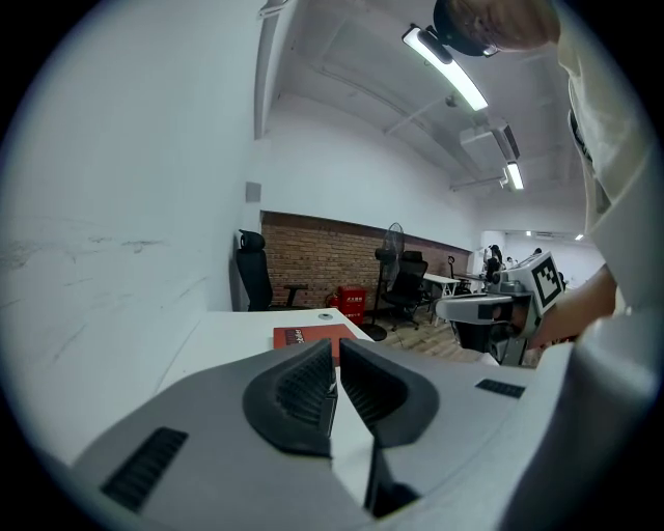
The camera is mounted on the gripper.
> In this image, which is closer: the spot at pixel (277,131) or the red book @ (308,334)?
The red book @ (308,334)
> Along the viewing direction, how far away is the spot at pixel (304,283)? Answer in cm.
193.4 cm
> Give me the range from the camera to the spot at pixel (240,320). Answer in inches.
20.7 in
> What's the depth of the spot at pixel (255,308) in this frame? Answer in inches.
43.1 in
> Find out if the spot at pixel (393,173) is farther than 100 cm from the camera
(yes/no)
Yes
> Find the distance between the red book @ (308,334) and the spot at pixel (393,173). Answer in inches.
100.6 in
